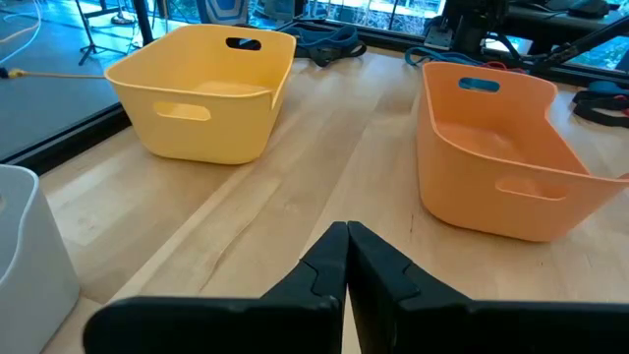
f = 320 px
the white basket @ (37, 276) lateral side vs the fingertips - left
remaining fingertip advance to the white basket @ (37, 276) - 2.4 centimetres
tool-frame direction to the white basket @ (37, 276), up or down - down
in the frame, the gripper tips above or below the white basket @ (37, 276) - above
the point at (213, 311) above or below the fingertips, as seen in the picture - below
